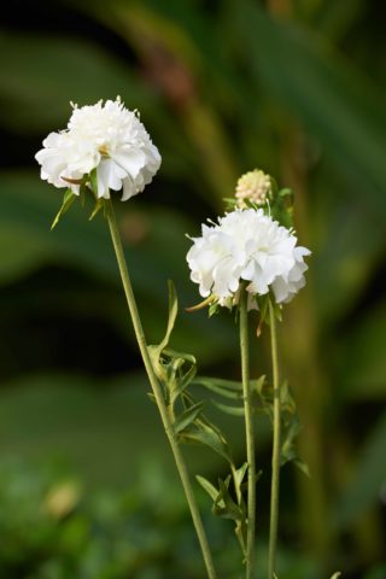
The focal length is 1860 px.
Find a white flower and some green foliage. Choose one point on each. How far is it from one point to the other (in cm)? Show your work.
White flower: at (101, 151), depth ≈ 76.6 cm
Green foliage: at (64, 206), depth ≈ 77.2 cm
Difference in the image plane ≈ 2.8 cm
Depth difference = 77.2 − 76.6 = 0.6 cm
Straight-line distance = √(difference in the image plane² + depth difference²) = √(2.8² + 0.6²) = 2.9 cm
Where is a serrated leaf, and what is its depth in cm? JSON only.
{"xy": [170, 316], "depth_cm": 79.7}
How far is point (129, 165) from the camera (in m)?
0.761
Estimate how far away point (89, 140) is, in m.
0.767
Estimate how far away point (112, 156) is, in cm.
76.5
